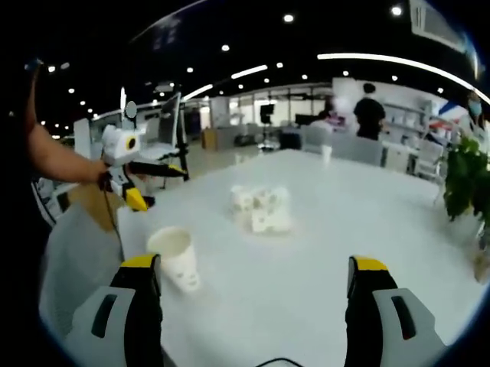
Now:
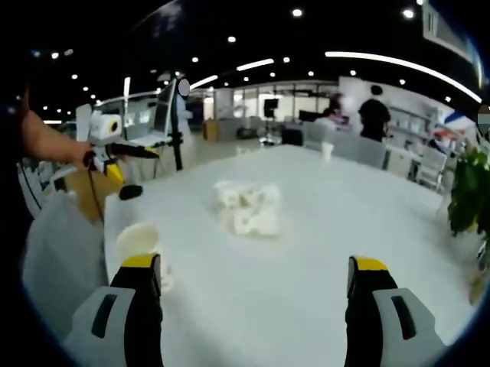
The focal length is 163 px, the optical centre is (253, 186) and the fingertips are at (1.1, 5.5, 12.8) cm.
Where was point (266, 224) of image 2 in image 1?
[280, 222]
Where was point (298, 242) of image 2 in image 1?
[309, 237]
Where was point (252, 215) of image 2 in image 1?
[268, 214]
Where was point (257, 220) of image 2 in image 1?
[272, 218]
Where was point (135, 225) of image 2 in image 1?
[163, 232]
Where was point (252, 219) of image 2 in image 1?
[267, 217]
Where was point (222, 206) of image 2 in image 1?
[238, 208]
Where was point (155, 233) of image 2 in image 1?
[187, 236]
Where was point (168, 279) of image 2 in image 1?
[195, 278]
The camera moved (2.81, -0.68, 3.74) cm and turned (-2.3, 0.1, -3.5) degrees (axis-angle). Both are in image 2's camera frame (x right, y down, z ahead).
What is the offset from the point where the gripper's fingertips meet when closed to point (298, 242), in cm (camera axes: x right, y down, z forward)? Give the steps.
In image 1: (309, 237)
Lens distortion: small
Without the rotation = (309, 237) rotated by (2.3, -0.1, 3.5) degrees = (305, 233)
Parallax in y = 233 - 242 = -9 px, too small to triangulate
Estimated depth ≈ 30.1 cm
Right of the camera ≈ 9.1 cm
Down from the camera ≈ 11.3 cm
Offset = (right, down, depth) - fingertips = (9.1, 11.3, 30.1) - (1.1, 5.5, 12.8) = (8.0, 5.8, 17.3) cm
Between the fingers? no
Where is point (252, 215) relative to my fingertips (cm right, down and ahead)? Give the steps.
In image 1: (268, 214)
Lens distortion: small
Without the rotation = (268, 214) rotated by (2.3, -0.1, 3.5) degrees = (266, 208)
Parallax in x = 266 - 252 = 14 px
Pixels from centre = 266 - 253 = 13 px
Depth = (focal length × move right - pixels from centre × move ahead) / parallax = (163 × 2.81 - 13 × 3.74) / 14 = (458.03 - 48.62) / 14 = 409.41 / 14 = 29.2 cm
Right of the camera = (x - centre x) × depth / focal length = (252 - 253) × 29.2 / 163 = -0.2 cm
Down from the camera = (y - centre y) × depth / focal length = (215 - 186) × 29.2 / 163 = 5.2 cm
Offset = (right, down, depth) - fingertips = (-0.2, 5.2, 29.2) - (1.1, 5.5, 12.8) = (-1.3, -0.3, 16.4) cm
Between the fingers? no
